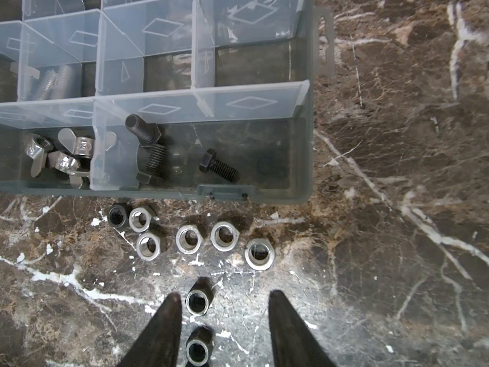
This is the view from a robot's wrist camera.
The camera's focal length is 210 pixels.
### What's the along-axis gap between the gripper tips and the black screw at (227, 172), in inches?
3.9

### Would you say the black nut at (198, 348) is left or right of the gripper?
left

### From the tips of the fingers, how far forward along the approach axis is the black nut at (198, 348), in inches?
1.5

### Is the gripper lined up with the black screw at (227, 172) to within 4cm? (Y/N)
Y.

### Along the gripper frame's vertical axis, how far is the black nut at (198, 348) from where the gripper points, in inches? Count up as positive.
-4.3

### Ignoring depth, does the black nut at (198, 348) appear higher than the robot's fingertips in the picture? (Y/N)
N.

